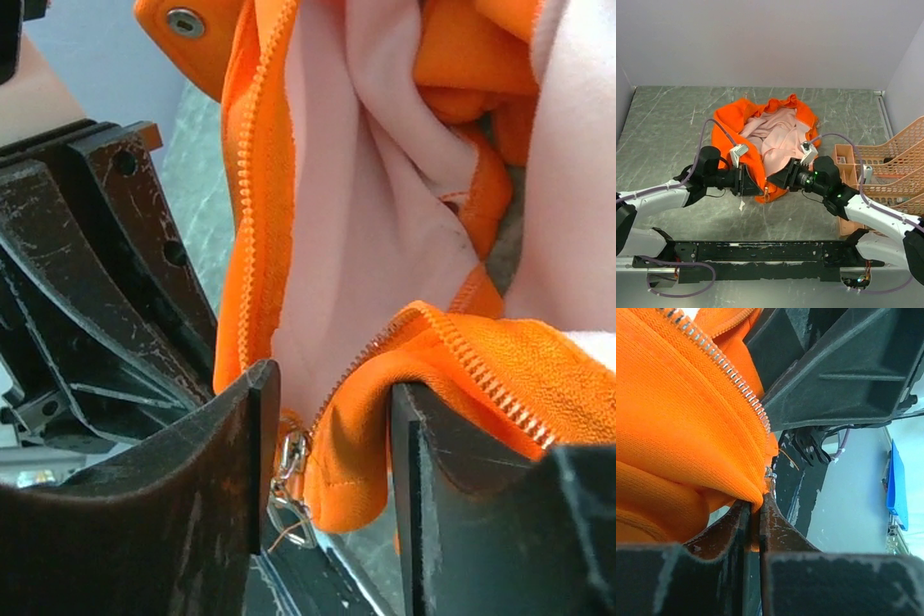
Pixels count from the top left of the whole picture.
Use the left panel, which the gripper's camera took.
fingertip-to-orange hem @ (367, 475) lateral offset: right 9 millimetres
